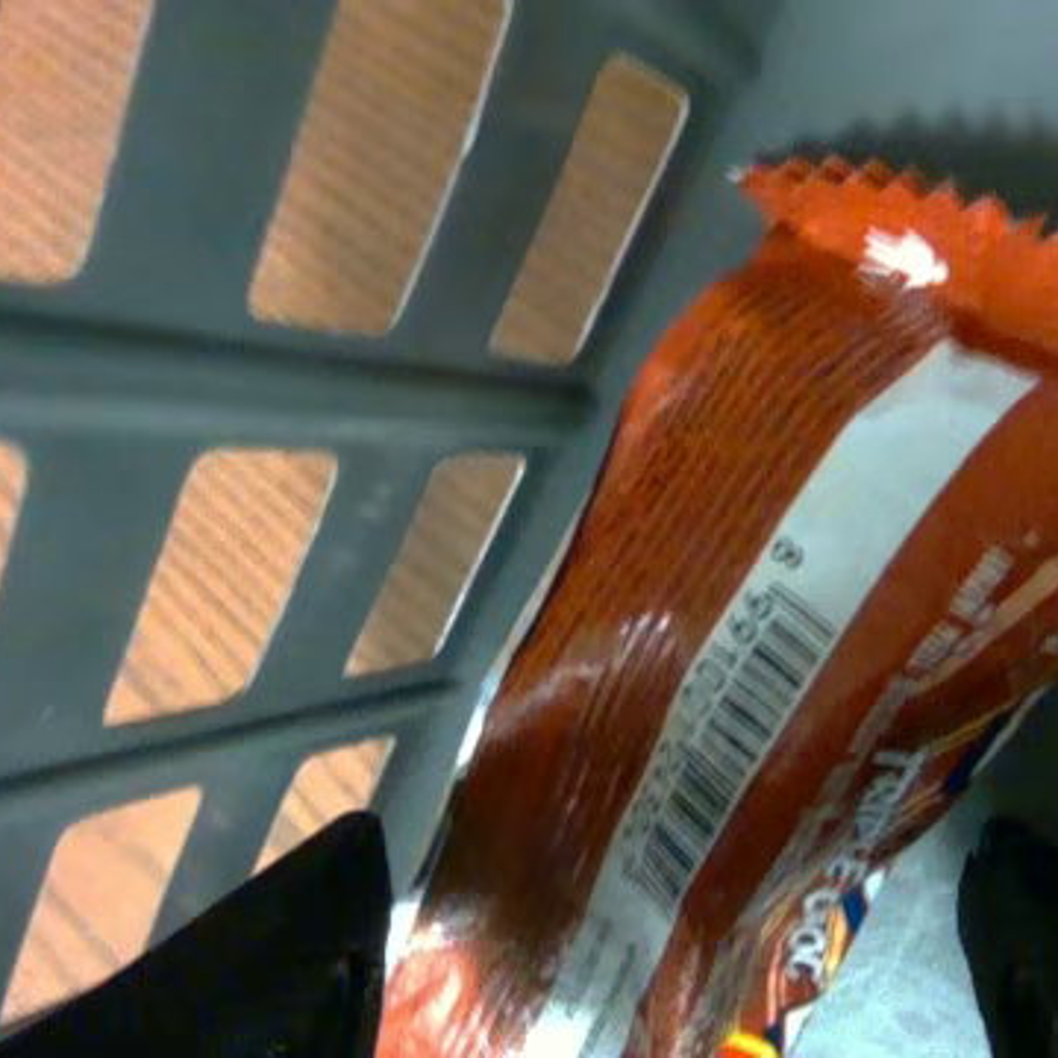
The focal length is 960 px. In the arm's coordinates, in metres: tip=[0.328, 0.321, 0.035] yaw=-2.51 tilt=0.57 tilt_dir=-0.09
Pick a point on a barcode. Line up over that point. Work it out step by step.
Barcode: at (780, 656)
Spot straight below the gripper: (665, 867)
Error right in the picture ≈ 0.014 m
Error up in the picture ≈ 0.024 m
Picture right, in the arm's axes = (cos(yaw), sin(yaw)) = (cos(-2.51), sin(-2.51)) = (-0.807, -0.590)
Picture up, in the arm's axes = (-sin(yaw), cos(yaw)) = (0.590, -0.807)
Move = error right × picture right + error up × picture up = 0.014 × (-0.807, -0.590) + 0.024 × (0.590, -0.807) = (0.003, -0.028) m
Target = tip + move = (0.328, 0.321) + (0.003, -0.028) = (0.331, 0.293) m
Length of the move = √(0.003² + (-0.028)²) = 0.028 m
Already lined up (within 0.02 m)? 0.028 ≥ 0.02, so no
